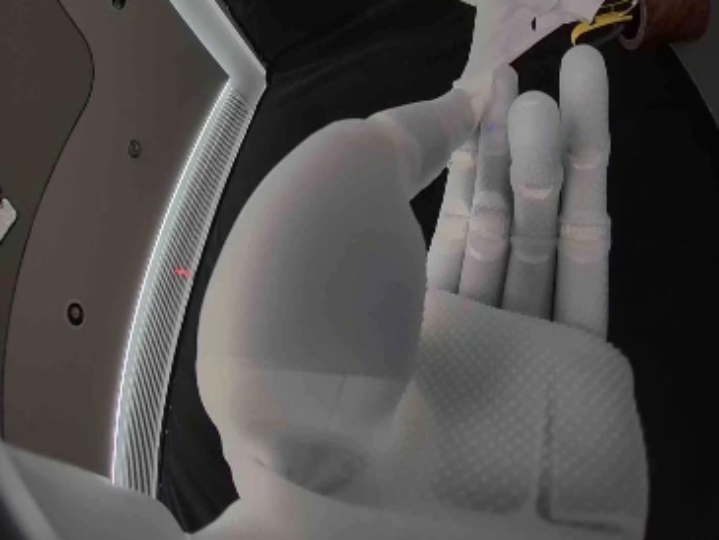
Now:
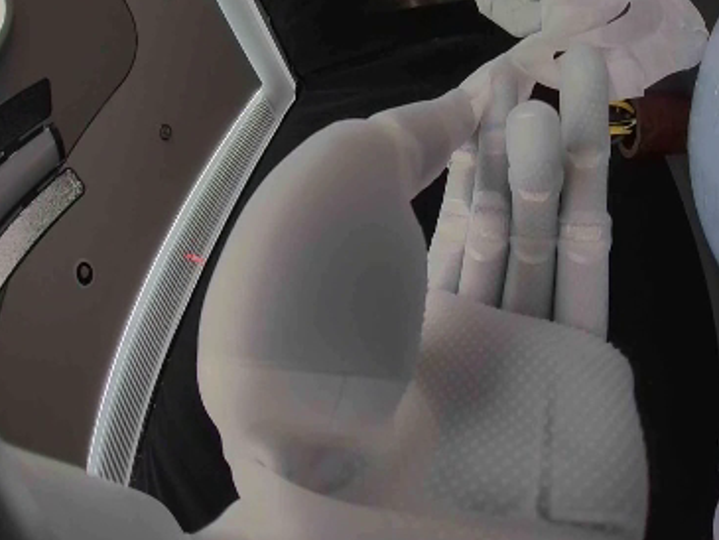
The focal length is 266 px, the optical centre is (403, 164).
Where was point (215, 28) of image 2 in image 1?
[173, 31]
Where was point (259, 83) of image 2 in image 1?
[226, 77]
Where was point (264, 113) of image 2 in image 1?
[236, 106]
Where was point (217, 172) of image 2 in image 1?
[194, 178]
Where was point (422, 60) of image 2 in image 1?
[390, 14]
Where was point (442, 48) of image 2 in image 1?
out of view
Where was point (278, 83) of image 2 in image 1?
[247, 73]
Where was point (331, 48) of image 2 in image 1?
[296, 24]
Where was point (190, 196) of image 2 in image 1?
[169, 209]
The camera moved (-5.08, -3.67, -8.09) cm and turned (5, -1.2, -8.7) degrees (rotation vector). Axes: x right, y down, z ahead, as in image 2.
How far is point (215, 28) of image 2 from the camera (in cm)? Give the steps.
In image 1: (173, 31)
Lens distortion: too large to triangulate
Estimated depth ~ 109.3 cm
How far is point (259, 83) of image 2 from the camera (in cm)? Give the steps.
In image 1: (226, 77)
Lens distortion: too large to triangulate
Estimated depth ~ 137.9 cm
